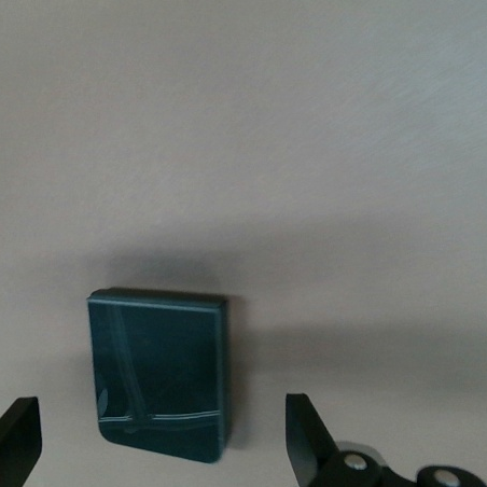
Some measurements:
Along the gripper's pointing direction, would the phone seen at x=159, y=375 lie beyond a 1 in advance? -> Yes.
